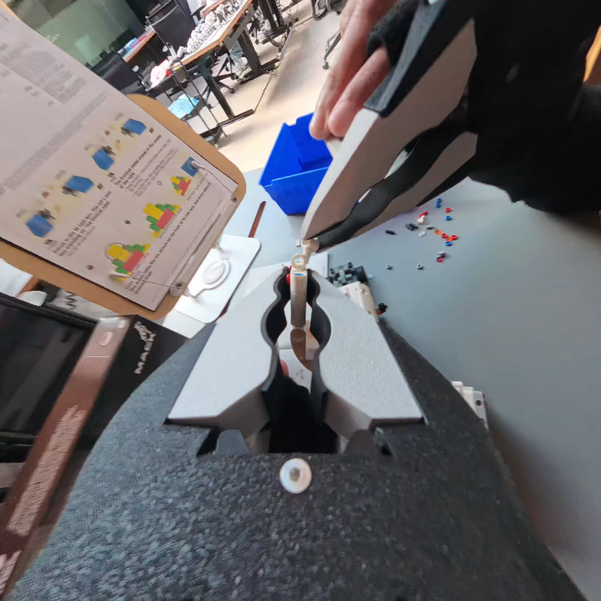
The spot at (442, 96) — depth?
It's roughly 0.104 m from the lens.
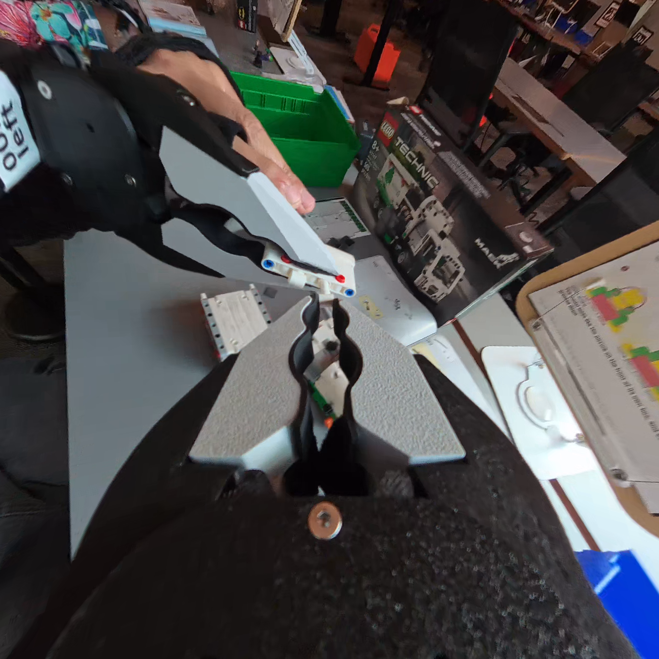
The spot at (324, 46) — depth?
It's roughly 3.220 m from the lens.
